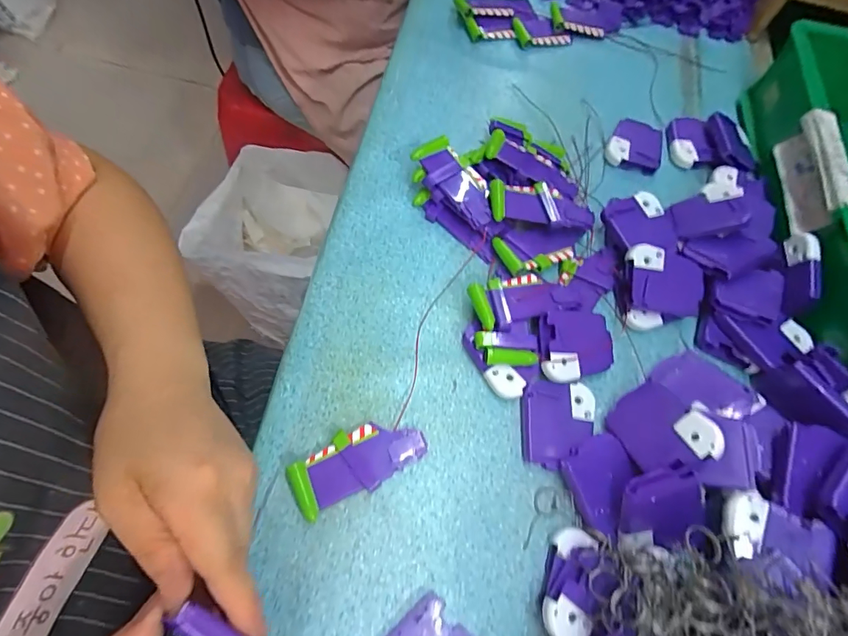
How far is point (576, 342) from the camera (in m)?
0.320
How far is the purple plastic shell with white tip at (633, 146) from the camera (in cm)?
42.6
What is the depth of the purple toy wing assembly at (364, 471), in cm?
29.0
